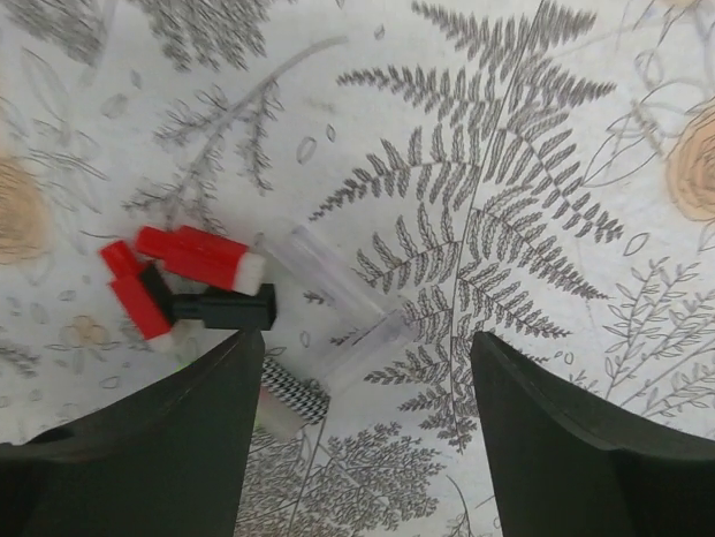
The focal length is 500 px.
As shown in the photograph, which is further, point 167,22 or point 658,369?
point 658,369

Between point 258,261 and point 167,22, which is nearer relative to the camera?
point 167,22

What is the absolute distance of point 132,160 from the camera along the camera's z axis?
15.9 centimetres

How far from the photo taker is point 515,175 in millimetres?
150

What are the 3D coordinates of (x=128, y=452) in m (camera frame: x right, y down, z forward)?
(-0.031, 0.025, 0.068)

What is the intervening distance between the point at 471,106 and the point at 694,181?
0.238ft

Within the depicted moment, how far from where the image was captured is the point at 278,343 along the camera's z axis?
0.182 meters

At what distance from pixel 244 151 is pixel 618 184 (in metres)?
0.115

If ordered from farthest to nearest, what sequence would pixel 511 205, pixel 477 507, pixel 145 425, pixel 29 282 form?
pixel 477 507
pixel 29 282
pixel 511 205
pixel 145 425

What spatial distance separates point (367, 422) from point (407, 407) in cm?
1.7

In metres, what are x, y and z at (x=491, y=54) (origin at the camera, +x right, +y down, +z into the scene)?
(0.037, -0.060, 0.137)

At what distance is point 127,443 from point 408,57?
11.9 cm

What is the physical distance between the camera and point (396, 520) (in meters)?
0.214

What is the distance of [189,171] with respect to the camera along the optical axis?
0.520 ft

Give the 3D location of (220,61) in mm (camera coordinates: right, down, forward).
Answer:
(-39, -60, 145)

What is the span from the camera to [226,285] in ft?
0.528

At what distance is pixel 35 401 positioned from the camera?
0.203 m

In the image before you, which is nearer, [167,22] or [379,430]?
[167,22]

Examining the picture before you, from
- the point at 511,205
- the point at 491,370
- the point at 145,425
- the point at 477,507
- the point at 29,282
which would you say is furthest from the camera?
the point at 477,507

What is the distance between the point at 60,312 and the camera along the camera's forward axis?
0.184 metres

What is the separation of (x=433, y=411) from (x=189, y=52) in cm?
14.7

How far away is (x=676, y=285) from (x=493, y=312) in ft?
0.200

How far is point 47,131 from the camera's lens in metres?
0.157
